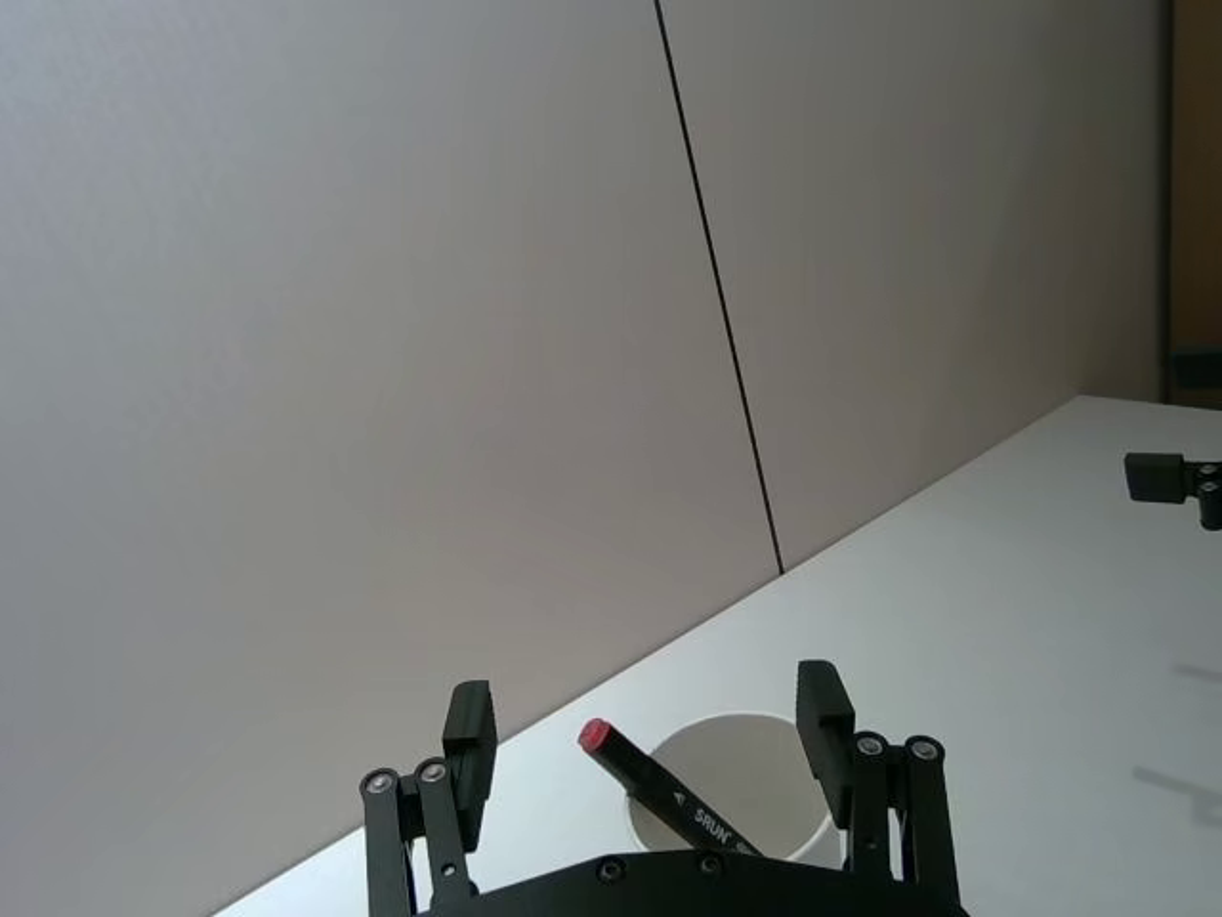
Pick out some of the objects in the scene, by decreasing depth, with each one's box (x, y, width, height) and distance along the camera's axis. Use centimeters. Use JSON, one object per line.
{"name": "white cup", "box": [626, 713, 216, 156], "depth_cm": 33.8}
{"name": "black marker pen", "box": [579, 718, 183, 138], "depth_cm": 30.2}

